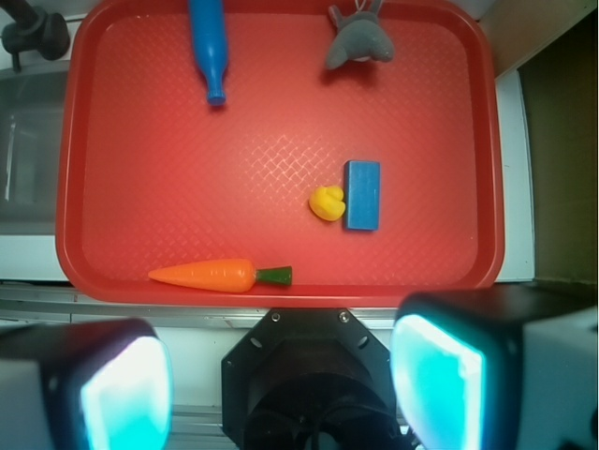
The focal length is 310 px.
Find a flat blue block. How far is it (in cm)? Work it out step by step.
Pixel: (362, 194)
Edge pixels: (362, 161), (362, 230)
Apparent size = 230 - 161 = 69 px
Real size ~ 6.0 cm
Depth = focal length * real size / apparent size = 310 * 6.0 / 69 = 27.0 cm
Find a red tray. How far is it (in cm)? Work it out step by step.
Pixel: (151, 169)
Edge pixels: (61, 153), (500, 153)
Apparent size = 500 - 61 = 439 px
Real size ~ 40.9 cm
Depth = focal length * real size / apparent size = 310 * 40.9 / 439 = 28.9 cm
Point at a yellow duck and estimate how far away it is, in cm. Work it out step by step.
Pixel: (327, 202)
Edge pixels: (309, 206), (345, 202)
Apparent size = sqrt((345 - 309)**2 + (206 - 202)**2) = 36 px
Real size ~ 3.1 cm
Depth = focal length * real size / apparent size = 310 * 3.1 / 36 = 26.7 cm
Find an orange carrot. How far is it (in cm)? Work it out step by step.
Pixel: (211, 276)
Edge pixels: (149, 276), (291, 276)
Apparent size = 291 - 149 = 142 px
Real size ~ 12.4 cm
Depth = focal length * real size / apparent size = 310 * 12.4 / 142 = 27.1 cm
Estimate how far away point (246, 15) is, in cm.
29.3
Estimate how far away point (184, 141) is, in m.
0.28
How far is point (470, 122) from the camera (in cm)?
29.5
